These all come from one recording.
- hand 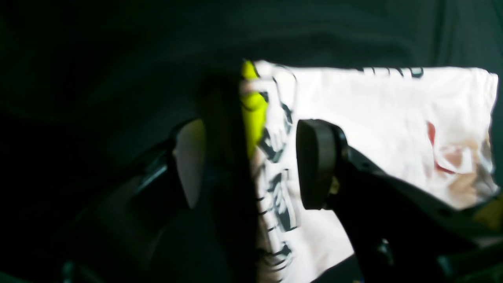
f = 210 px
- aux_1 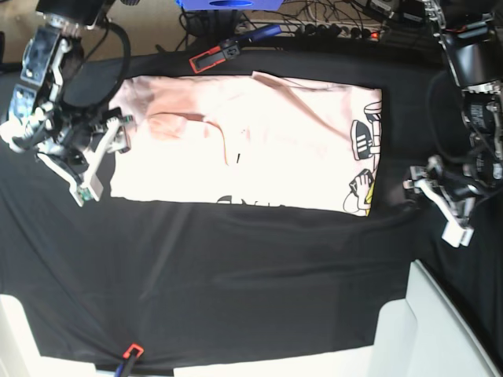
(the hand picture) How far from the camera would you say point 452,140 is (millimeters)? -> approximately 293 millimeters
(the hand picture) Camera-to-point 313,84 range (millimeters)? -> approximately 229 millimeters
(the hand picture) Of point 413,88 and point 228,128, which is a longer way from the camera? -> point 413,88
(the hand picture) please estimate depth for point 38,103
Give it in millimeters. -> approximately 154 millimeters
